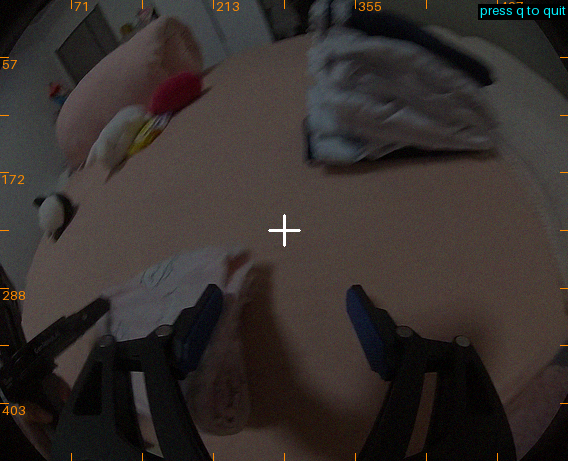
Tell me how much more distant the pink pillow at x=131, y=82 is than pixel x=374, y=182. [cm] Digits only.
31.5
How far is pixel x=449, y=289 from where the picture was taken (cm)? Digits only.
13.8
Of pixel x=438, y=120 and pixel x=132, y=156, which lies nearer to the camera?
pixel x=438, y=120
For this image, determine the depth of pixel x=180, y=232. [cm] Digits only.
25.3
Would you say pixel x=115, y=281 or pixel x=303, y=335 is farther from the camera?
pixel x=115, y=281
